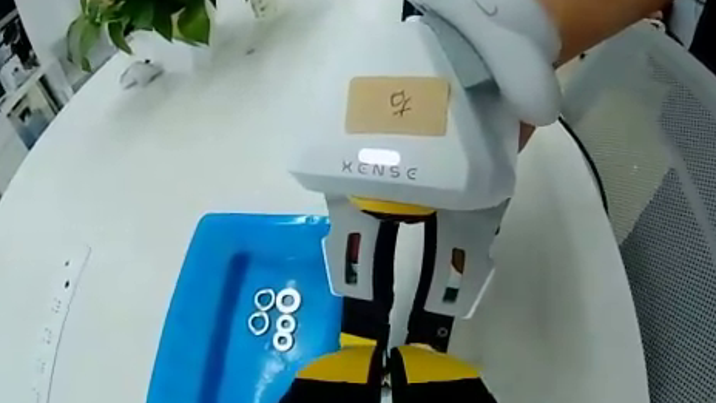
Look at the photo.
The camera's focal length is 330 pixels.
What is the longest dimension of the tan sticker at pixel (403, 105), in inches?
It comes to about 1.0 inches.
